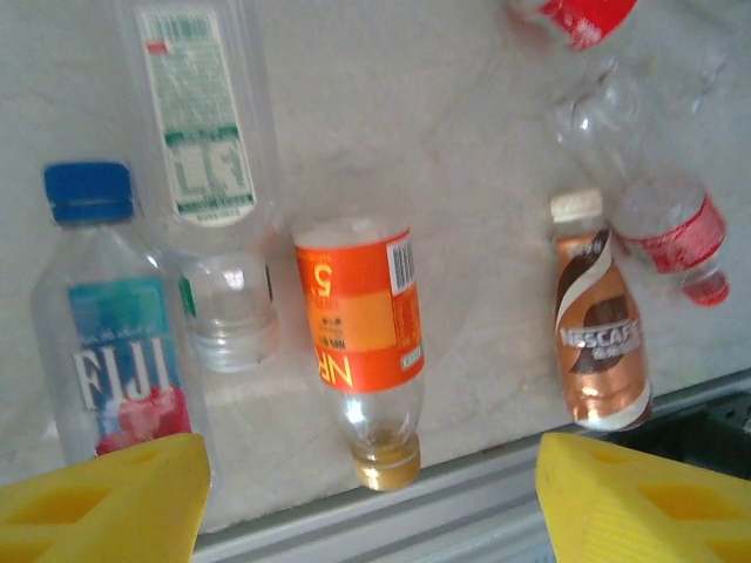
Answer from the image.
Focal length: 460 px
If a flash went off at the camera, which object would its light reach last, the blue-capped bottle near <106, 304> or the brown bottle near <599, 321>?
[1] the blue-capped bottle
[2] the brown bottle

[2] the brown bottle

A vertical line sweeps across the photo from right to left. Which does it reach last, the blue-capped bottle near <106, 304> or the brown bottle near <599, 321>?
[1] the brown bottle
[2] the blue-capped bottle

[2] the blue-capped bottle

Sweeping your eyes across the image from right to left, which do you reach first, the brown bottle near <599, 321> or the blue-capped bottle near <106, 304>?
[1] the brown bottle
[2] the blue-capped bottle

[1] the brown bottle

